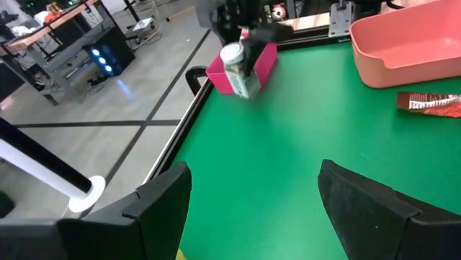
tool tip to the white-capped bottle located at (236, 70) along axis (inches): 13.3
